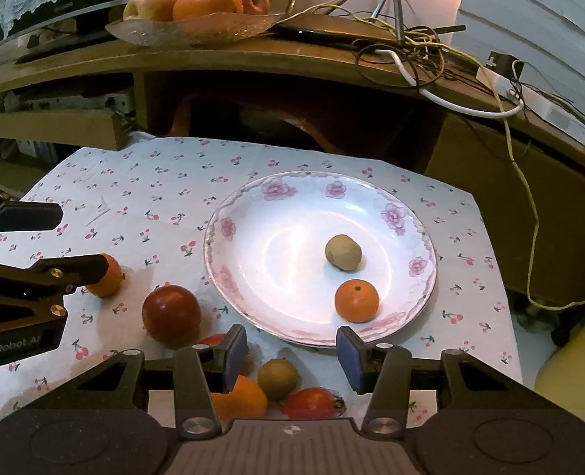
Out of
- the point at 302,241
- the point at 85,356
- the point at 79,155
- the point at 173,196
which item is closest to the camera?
the point at 85,356

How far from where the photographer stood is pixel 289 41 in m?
0.38

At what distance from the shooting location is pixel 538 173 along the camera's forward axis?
0.32 meters

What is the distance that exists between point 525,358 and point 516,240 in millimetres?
315

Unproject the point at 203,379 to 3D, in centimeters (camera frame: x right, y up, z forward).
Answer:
(-2.3, -3.6, 7.3)

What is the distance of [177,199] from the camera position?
0.32 meters

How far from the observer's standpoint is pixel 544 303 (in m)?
0.42

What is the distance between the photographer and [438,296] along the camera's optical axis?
24.6cm

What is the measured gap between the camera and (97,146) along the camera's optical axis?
390 millimetres

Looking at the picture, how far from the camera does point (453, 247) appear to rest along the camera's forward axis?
0.29 m

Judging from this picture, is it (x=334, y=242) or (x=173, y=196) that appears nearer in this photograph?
(x=334, y=242)

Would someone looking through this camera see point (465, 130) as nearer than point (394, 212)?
No

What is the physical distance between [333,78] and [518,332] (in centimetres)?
62.7

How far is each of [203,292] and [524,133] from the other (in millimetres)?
412

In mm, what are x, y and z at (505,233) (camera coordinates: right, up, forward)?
(310, 11, 384)

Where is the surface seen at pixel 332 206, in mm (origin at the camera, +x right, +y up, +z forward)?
(38, 30, 302)

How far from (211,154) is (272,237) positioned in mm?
173

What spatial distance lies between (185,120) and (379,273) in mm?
356

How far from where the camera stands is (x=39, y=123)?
1.300 feet

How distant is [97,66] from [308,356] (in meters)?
0.43

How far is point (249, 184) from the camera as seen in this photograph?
0.28 metres

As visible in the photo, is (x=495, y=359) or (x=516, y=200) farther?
(x=516, y=200)

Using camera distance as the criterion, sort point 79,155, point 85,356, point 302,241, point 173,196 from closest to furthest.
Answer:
point 85,356, point 302,241, point 173,196, point 79,155
